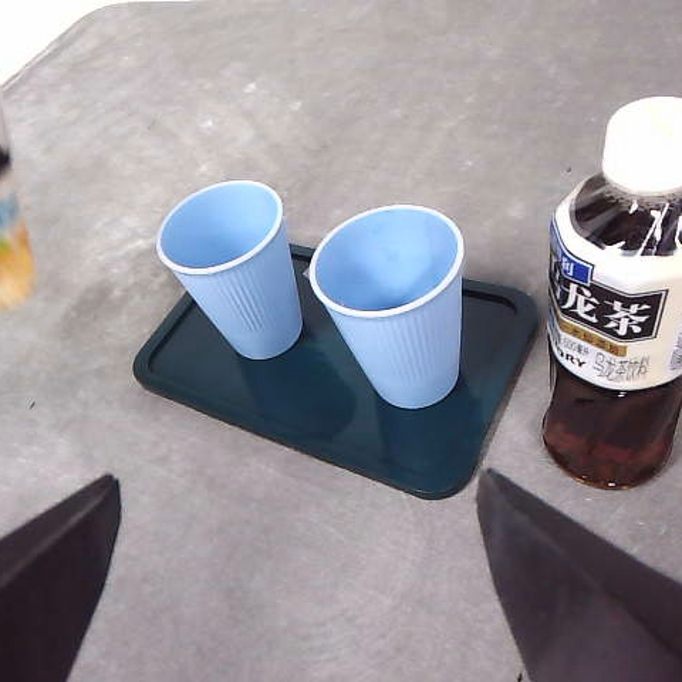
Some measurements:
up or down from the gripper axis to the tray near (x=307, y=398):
down
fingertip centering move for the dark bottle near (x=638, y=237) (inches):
right by 4.6 and up by 1.0
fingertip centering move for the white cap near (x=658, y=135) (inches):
right by 4.5 and up by 2.3
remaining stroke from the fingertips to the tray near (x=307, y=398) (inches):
10.9
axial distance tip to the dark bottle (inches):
4.5
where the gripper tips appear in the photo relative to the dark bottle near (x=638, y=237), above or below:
below
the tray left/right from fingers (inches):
right by 0.2
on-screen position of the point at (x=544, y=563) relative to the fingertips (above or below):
below
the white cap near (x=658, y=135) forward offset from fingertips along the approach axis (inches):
4.4
